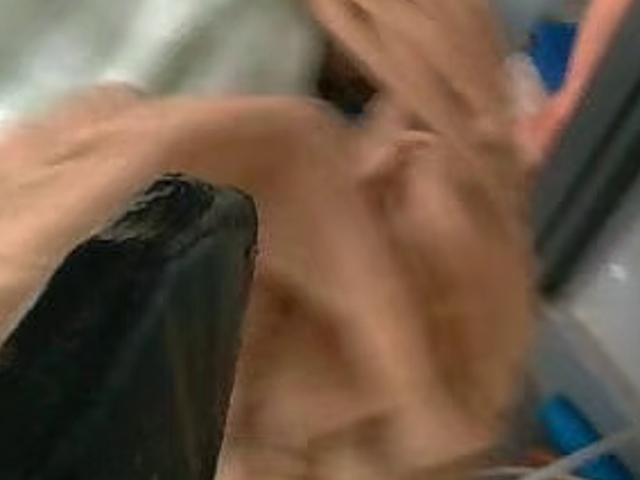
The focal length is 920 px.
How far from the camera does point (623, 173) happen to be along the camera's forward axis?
866 mm

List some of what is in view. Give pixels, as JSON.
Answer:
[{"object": "tan cloth", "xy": [385, 213]}]

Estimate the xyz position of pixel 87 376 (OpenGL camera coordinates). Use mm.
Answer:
(-16, -9, -67)

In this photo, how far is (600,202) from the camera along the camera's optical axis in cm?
89.3

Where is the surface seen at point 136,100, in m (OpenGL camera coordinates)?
(-0.043, 0.034, -0.224)

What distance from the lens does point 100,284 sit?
0.076m

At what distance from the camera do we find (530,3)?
458 millimetres

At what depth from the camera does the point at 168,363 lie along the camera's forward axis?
0.077 meters

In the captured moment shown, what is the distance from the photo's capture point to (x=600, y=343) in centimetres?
97.9

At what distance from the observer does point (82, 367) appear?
6.8 cm

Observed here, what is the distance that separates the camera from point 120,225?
88 millimetres
